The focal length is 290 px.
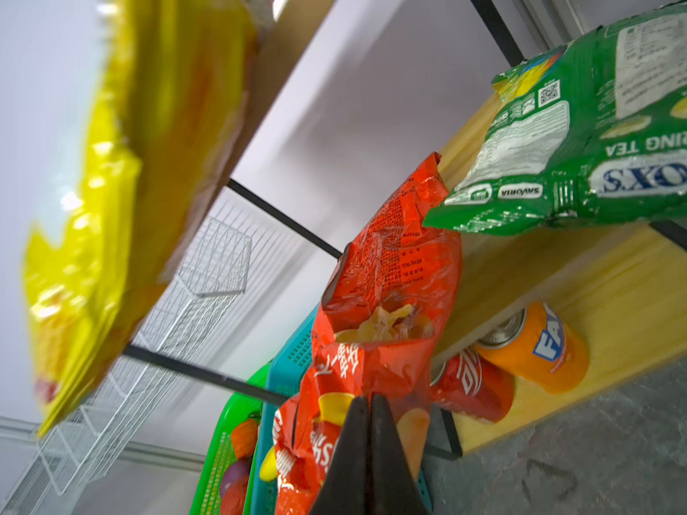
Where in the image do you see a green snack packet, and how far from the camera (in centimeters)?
[611, 147], 9.6 centimeters

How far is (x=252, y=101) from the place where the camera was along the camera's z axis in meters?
0.098

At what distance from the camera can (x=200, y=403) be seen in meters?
0.765

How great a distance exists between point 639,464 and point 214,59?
1.161 feet

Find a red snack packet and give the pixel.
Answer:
(387,285)

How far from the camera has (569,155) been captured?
10.9 cm

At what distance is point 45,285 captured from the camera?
9.7cm

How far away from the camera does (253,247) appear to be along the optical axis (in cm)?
51.0

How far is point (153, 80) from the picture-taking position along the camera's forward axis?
6.4 centimetres

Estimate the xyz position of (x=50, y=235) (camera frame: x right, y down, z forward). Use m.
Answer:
(-0.079, -0.006, 0.086)

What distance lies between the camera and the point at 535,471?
26.1cm

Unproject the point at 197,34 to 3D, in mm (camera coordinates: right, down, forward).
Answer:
(-34, -49, 69)

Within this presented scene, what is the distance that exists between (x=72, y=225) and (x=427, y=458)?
0.402 m

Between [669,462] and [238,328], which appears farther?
[238,328]

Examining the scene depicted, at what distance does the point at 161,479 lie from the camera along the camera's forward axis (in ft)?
2.756

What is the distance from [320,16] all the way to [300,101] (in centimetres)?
32.2

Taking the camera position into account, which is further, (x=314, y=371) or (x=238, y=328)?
(x=238, y=328)

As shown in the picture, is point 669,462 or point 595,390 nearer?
point 669,462

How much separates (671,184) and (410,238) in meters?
0.101
